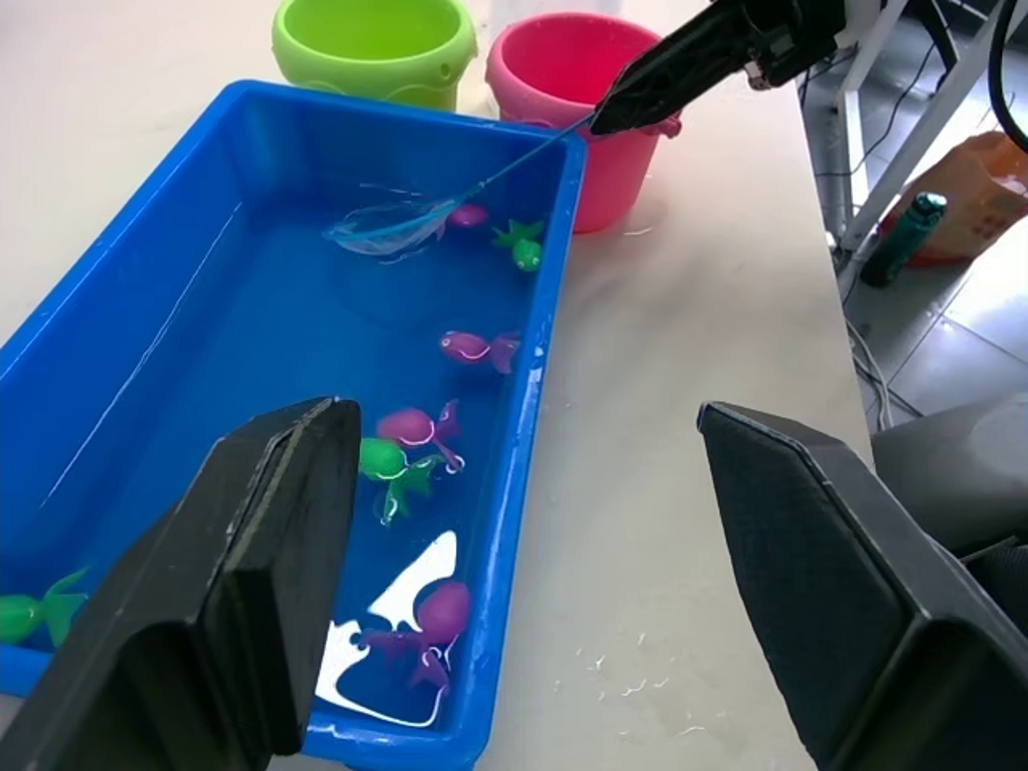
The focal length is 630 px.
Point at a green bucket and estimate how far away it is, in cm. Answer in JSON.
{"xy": [387, 39], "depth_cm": 39.7}
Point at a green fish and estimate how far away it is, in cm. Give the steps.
Position in the image: (383, 461)
Endpoints: (382, 523), (402, 452)
Span in the image = sqrt((402 - 382)^2 + (523 - 452)^2) = 74 px
True span: about 2.9 cm
Distance = focal length * true span / span in the image = 630 * 2.9 / 74 = 24.7 cm
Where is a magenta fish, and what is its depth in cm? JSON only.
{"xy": [461, 346], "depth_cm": 30.4}
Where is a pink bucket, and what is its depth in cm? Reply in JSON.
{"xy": [554, 63], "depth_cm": 38.4}
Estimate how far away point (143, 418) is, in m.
0.274
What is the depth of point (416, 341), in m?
0.312
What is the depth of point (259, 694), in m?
0.062
